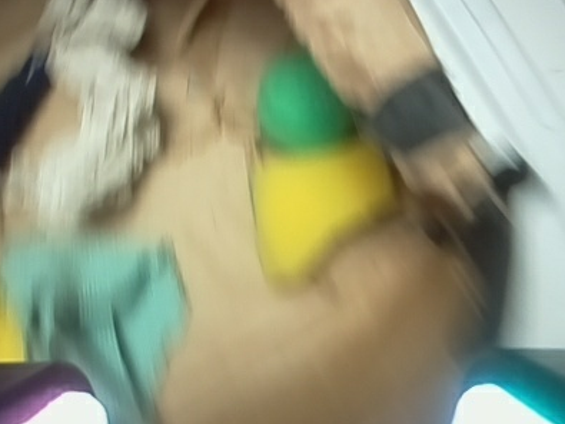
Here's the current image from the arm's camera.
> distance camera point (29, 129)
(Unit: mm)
204mm
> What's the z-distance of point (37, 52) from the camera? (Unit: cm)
20.8cm
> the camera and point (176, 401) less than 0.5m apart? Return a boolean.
true
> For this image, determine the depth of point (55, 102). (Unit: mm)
206mm
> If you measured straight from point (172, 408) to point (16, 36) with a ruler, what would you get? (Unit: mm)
180mm
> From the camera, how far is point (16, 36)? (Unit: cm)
20.9cm
